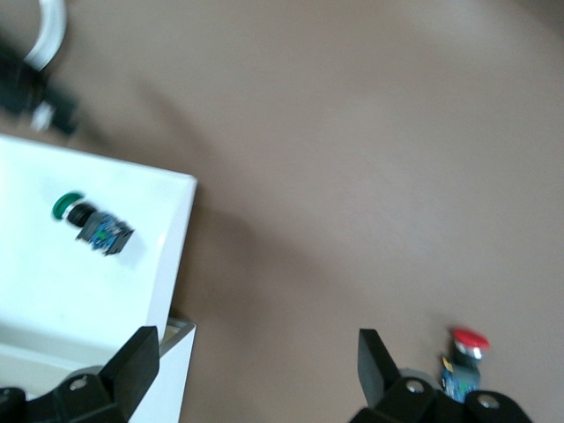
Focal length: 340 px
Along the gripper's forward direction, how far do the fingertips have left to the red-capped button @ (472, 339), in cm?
21.1

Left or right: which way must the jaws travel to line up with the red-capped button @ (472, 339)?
right

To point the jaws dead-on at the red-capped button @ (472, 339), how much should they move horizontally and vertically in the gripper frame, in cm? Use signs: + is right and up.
22.9, -11.1

